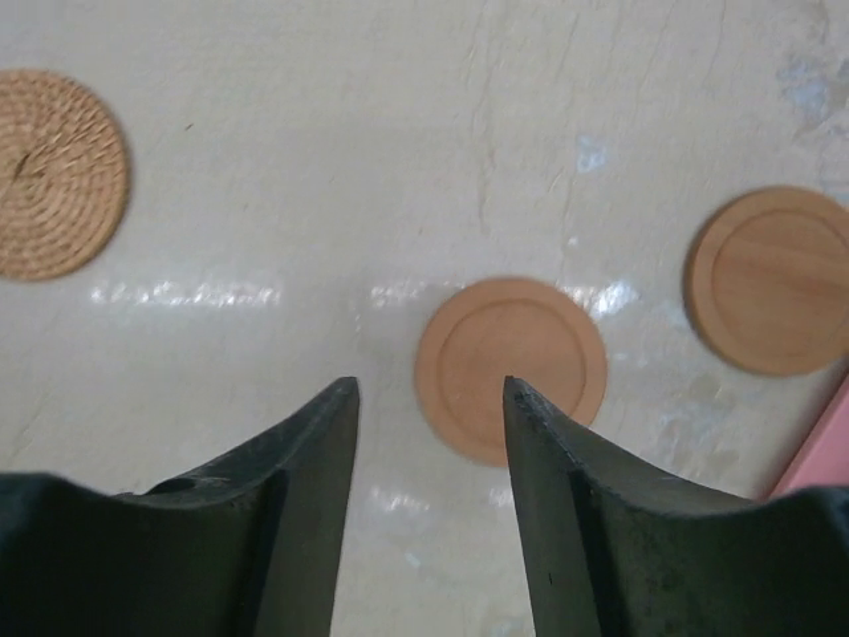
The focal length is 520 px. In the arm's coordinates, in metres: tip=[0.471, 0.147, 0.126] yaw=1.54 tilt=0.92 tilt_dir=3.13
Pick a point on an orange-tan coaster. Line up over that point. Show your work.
Orange-tan coaster: pixel (767, 272)
Where the gripper would land: (436, 372)
Error right in the image ~ 0.157 m
Error up in the image ~ 0.048 m
Image right, in the arm's axes = (cos(yaw), sin(yaw)) = (cos(1.54), sin(1.54)) = (0.031, 1.000)
Image up, in the arm's axes = (-sin(yaw), cos(yaw)) = (-1.000, 0.031)
Move = error right * image right + error up * image up = 0.157 * (0.031, 1.000) + 0.048 * (-1.000, 0.031) = (-0.043, 0.158) m
New position = tip + move = (0.471, 0.147) + (-0.043, 0.158) = (0.428, 0.305) m
Distance to move = sqrt((-0.043)**2 + 0.158**2) = 0.164 m
Lined up already (within 0.02 m)? 0.164 >= 0.02, so no
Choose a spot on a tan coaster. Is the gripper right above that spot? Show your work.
Tan coaster: pixel (63, 158)
Where the gripper would land: (436, 372)
Error right in the image ~ -0.177 m
Error up in the image ~ 0.100 m
Image right, in the arm's axes = (cos(yaw), sin(yaw)) = (cos(1.54), sin(1.54)) = (0.031, 1.000)
Image up, in the arm's axes = (-sin(yaw), cos(yaw)) = (-1.000, 0.031)
Move = error right * image right + error up * image up = -0.177 * (0.031, 1.000) + 0.100 * (-1.000, 0.031) = (-0.105, -0.174) m
New position = tip + move = (0.471, 0.147) + (-0.105, -0.174) = (0.366, -0.027) m
Distance to move = sqrt((-0.105)**2 + (-0.174)**2) = 0.203 m
Lined up (within 0.02 m)? 0.203 >= 0.02, so no
